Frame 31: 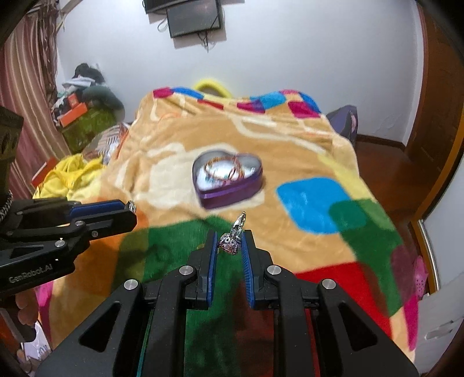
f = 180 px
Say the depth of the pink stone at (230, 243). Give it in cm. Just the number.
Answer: 11.8
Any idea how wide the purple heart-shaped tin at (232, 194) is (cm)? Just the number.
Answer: 9.3
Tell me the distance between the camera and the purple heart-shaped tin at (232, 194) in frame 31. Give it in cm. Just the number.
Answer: 22.2
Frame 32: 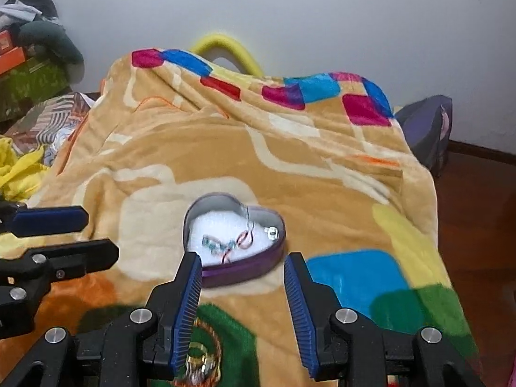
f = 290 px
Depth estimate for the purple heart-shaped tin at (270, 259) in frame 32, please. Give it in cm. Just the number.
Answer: 25.7
